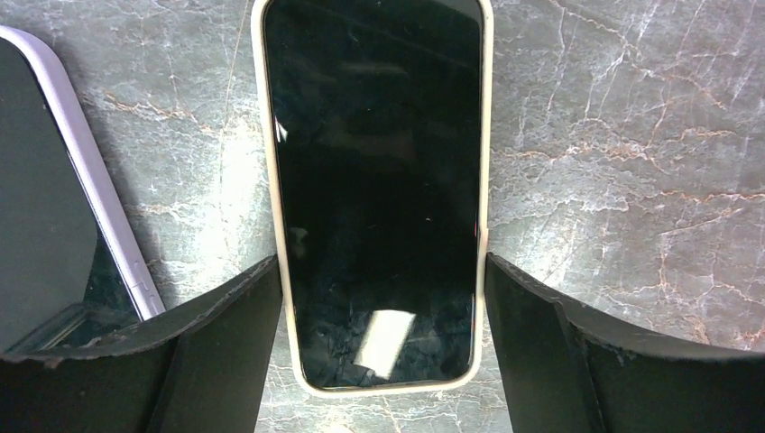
Right now, the phone at (373, 67) is 71 mm from the gripper tips.
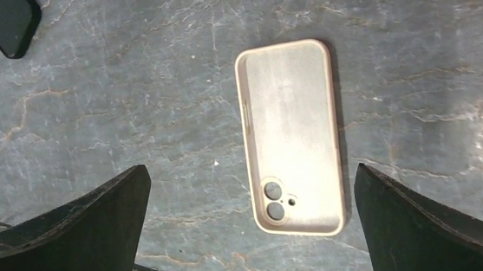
Right now, the phone case at (281, 71) is 162 mm from the gripper tips.
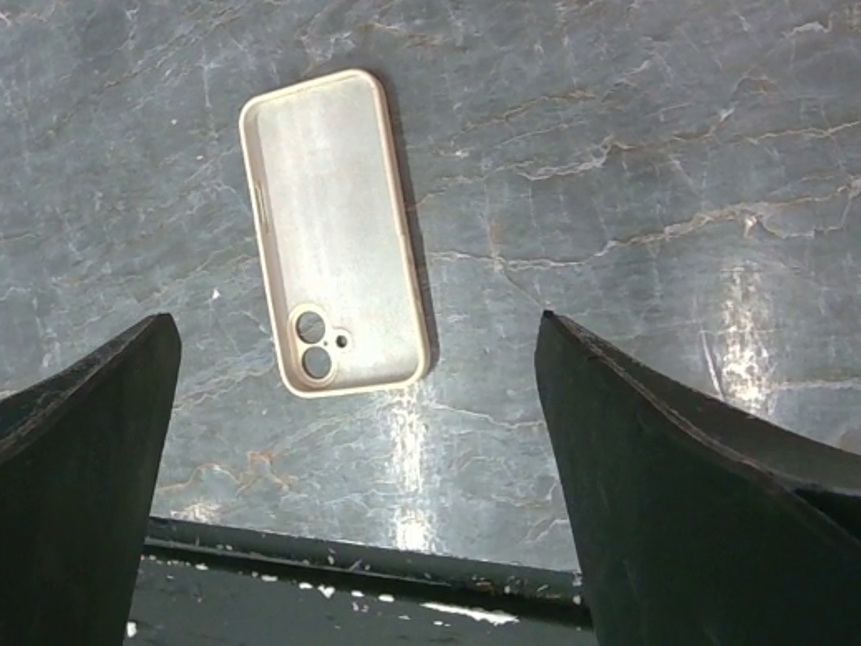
Right now, the phone case at (317, 130) is 219 mm from the gripper tips.
